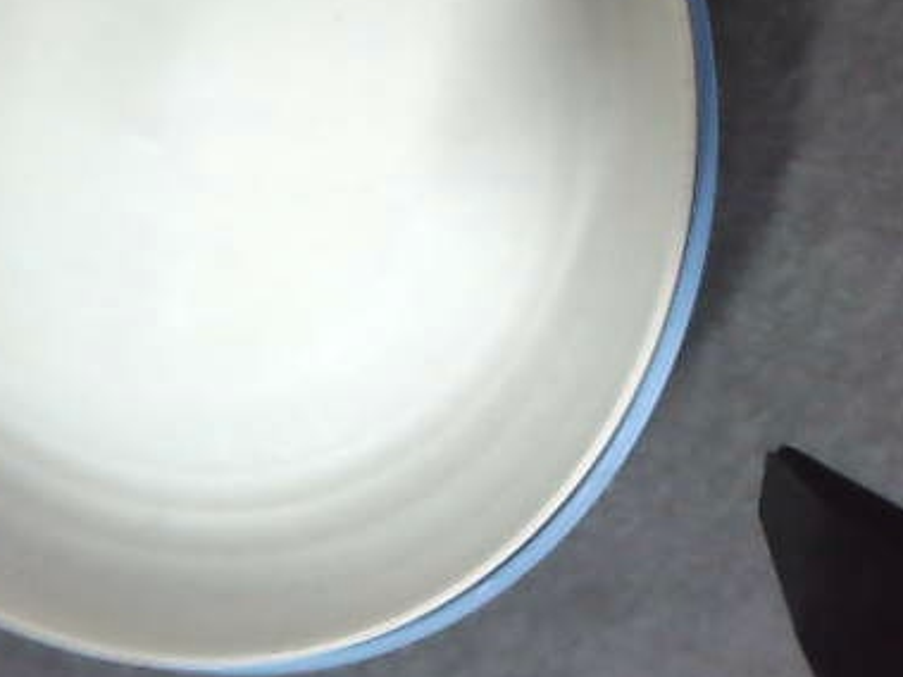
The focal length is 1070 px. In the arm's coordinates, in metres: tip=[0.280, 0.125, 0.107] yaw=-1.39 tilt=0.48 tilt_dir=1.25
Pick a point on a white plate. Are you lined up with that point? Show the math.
White plate: at (153, 70)
Spot straight below the gripper: (539, 346)
Offset right in the image ~ -0.079 m
Offset up in the image ~ 0.047 m
Image right, in the arm's axes = (cos(yaw), sin(yaw)) = (cos(-1.39), sin(-1.39)) = (0.180, -0.984)
Image up, in the arm's axes = (-sin(yaw), cos(yaw)) = (0.984, 0.180)
Move = offset right * image right + offset up * image up = -0.079 * (0.180, -0.984) + 0.047 * (0.984, 0.180) = (0.032, 0.086) m
New position = tip + move = (0.280, 0.125) + (0.032, 0.086) = (0.312, 0.211) m
Length of the move = sqrt(0.032**2 + 0.086**2) = 0.092 m
Lined up (within 0.02 m)? 0.092 >= 0.02, so no
